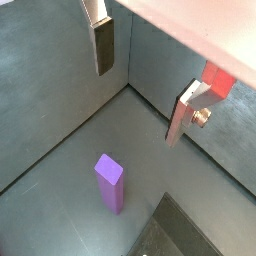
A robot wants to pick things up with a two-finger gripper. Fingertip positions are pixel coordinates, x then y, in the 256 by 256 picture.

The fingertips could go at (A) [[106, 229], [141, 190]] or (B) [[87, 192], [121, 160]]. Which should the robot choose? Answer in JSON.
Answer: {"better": "B", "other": "slips"}

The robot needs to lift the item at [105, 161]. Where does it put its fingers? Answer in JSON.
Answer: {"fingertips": [[97, 207], [121, 159]]}

